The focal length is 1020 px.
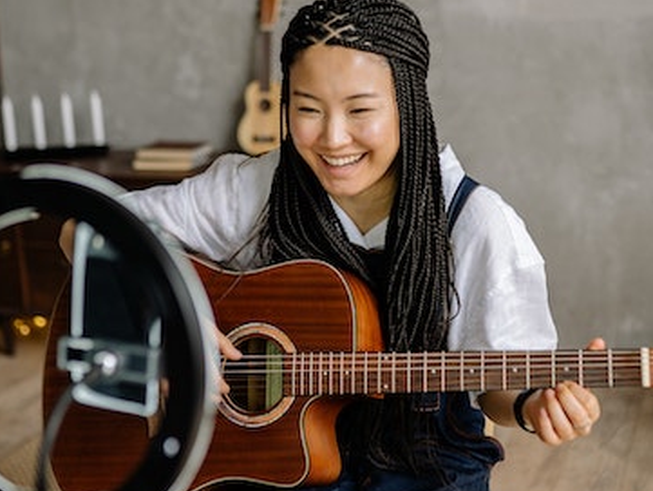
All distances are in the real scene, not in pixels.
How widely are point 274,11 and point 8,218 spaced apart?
224 centimetres

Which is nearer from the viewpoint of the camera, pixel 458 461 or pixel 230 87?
pixel 458 461

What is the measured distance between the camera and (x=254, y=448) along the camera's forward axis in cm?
132

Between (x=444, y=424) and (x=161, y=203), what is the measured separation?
54 cm

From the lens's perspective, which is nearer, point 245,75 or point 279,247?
point 279,247

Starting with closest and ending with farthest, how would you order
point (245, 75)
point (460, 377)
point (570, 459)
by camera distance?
point (460, 377), point (570, 459), point (245, 75)

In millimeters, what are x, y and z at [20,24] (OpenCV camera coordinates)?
(-984, -710, 3243)

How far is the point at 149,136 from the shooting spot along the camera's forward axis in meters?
3.18

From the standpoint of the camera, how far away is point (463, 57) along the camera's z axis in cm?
275

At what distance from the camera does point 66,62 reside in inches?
127

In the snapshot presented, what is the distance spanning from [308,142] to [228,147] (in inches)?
70.0

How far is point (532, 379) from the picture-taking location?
122 cm

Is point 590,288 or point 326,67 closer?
point 326,67

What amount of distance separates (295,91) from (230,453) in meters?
0.48

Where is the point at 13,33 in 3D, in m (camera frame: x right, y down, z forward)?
(-1.01, -0.68, 3.26)

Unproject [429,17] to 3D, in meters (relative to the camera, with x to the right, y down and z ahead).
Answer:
(0.28, -0.62, 2.75)

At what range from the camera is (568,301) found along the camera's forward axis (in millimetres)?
2840

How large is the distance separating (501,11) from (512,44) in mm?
91

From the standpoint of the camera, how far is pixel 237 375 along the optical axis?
1350mm

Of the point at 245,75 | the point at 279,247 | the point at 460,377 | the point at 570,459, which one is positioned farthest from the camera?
the point at 245,75

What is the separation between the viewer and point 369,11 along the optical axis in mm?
1324

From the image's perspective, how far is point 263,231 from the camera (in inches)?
60.0

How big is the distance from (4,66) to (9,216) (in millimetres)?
2789
